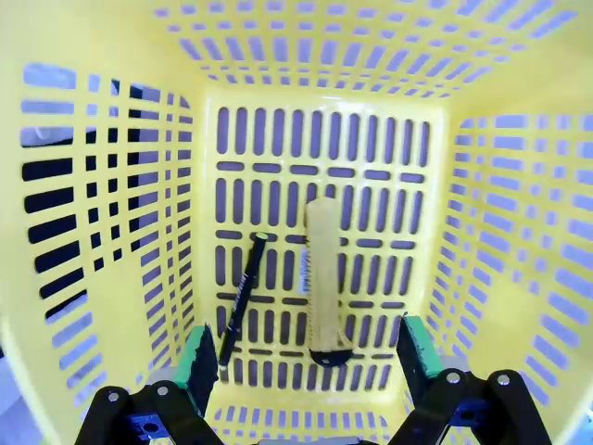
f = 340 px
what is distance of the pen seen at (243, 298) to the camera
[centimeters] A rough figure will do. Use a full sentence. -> The pen seen at (243, 298) lies at roughly 26 centimeters from the camera.
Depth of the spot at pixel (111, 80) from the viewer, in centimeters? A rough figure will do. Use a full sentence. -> Along the camera's viewing axis, the spot at pixel (111, 80) is 13 centimeters out.
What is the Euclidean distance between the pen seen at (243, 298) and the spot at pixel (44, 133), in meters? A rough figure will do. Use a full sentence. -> A straight line from the pen seen at (243, 298) to the spot at pixel (44, 133) would be 0.20 meters long.
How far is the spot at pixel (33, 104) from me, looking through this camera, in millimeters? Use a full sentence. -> The distance from the camera to the spot at pixel (33, 104) is 89 millimeters.
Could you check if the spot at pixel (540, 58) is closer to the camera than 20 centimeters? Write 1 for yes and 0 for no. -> 1
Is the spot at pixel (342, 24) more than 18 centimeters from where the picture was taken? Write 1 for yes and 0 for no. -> 0
